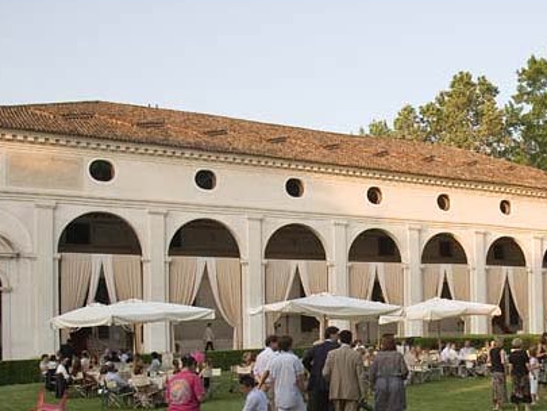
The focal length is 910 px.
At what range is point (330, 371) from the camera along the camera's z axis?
1204 cm

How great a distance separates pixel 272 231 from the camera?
3199cm

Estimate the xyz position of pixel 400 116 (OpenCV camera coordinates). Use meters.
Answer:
(9.44, -6.58, 67.68)

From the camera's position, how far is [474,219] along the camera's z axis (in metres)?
37.0

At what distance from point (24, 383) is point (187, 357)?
1456 centimetres

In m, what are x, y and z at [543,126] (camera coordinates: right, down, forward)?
(17.71, -5.18, 59.38)

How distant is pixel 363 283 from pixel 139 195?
9653mm

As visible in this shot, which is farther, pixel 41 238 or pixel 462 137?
pixel 462 137

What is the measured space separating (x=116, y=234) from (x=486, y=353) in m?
14.5

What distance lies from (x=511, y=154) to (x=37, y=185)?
41.1m

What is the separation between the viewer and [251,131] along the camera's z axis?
3514cm

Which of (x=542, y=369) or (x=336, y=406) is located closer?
(x=336, y=406)

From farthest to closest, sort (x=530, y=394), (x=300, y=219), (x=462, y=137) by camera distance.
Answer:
(x=462, y=137), (x=300, y=219), (x=530, y=394)

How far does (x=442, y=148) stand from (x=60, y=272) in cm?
2226

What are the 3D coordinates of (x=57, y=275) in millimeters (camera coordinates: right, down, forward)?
(-6438, 2074, 27452)

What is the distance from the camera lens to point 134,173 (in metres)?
29.2

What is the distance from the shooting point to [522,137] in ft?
201

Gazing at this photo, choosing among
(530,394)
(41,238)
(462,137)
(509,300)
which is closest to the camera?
(530,394)

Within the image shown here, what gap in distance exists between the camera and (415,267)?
35216 mm

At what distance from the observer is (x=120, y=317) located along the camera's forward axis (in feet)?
66.7

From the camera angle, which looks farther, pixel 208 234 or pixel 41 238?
pixel 208 234

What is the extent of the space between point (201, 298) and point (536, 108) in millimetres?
33772

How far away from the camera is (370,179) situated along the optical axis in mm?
34339
